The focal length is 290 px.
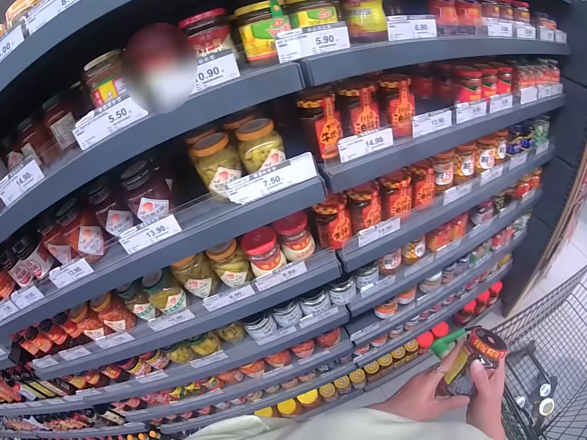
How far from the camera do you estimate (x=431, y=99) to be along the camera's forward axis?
563 mm

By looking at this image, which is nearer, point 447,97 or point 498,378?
point 498,378

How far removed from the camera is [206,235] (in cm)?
48.1

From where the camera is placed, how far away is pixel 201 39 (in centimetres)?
29.2

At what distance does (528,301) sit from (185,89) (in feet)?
6.463

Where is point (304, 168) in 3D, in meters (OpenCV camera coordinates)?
(0.016, -0.077, 0.419)

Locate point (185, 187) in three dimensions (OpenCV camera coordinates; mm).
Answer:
(-189, -57, 476)

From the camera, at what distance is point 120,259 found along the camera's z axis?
39.2 cm

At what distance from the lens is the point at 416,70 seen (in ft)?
1.717

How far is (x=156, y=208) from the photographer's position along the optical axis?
38.9 centimetres

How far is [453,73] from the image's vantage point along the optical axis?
1.551ft

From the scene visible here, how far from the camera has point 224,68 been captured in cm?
29.6

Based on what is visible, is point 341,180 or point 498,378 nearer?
point 498,378

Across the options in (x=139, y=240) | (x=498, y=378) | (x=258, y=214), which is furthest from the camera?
(x=258, y=214)

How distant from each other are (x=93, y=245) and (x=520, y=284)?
1.636m

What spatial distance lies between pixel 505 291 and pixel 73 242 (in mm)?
1683

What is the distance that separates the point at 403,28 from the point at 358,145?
0.202 meters

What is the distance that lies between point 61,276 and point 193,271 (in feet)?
0.838

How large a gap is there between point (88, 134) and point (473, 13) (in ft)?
2.191

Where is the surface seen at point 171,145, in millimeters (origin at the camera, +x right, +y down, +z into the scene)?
(-204, -124, 439)

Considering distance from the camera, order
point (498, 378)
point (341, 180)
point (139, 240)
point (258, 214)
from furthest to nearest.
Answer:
point (258, 214) > point (341, 180) > point (139, 240) > point (498, 378)

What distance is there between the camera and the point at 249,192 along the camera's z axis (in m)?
0.411

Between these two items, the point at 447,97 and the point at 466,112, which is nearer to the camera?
the point at 466,112
